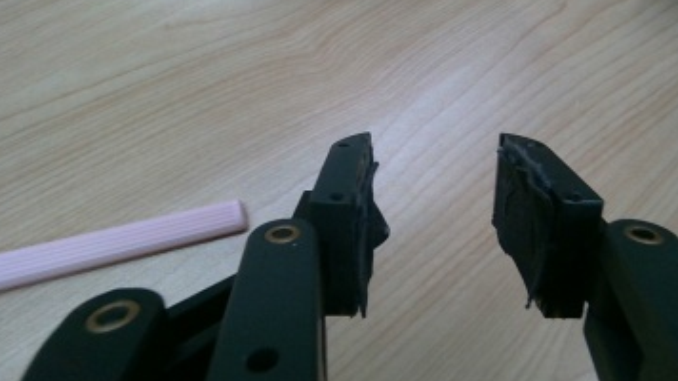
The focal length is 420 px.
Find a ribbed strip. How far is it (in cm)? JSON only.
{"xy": [113, 240], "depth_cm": 15.4}
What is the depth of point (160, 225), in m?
0.158
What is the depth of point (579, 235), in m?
0.075
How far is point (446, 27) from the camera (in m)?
0.216
